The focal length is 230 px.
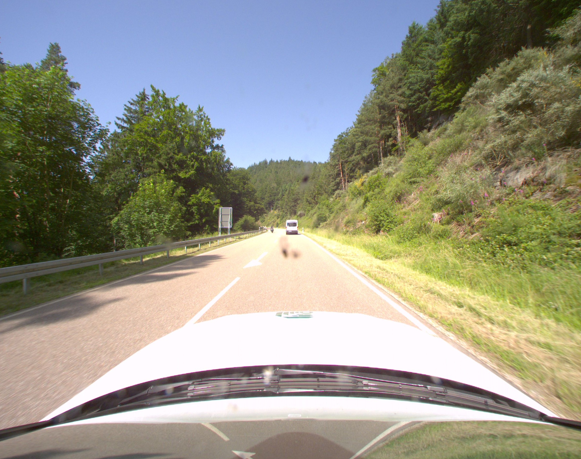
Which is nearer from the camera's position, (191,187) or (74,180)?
(74,180)

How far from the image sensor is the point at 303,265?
8.72 meters

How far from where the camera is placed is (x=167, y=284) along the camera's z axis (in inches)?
247

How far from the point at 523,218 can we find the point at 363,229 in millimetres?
16157

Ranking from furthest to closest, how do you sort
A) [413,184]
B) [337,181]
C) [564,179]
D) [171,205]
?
[337,181]
[413,184]
[171,205]
[564,179]

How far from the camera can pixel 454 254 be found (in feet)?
28.1

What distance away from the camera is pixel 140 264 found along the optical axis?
30.8ft

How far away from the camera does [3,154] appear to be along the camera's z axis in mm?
6197

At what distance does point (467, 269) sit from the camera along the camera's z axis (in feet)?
21.7

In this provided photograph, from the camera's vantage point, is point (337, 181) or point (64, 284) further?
point (337, 181)

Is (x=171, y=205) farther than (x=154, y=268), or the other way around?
(x=171, y=205)

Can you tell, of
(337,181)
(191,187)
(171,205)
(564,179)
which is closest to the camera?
(564,179)

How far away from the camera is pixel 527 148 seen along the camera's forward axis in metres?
9.67

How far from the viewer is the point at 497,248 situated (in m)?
7.39

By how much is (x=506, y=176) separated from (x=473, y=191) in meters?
2.03

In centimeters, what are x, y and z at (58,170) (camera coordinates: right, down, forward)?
(-1414, -353, 1401)

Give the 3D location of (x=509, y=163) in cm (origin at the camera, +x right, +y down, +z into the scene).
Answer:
(1074, -319, 1119)

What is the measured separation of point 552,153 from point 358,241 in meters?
10.0

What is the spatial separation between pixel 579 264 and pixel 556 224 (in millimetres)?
1990

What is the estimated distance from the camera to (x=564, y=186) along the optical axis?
798 cm

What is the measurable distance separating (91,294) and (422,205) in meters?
17.0

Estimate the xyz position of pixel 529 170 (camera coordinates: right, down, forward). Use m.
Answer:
(9.34, -2.29, 8.92)

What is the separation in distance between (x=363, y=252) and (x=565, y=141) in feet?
30.9
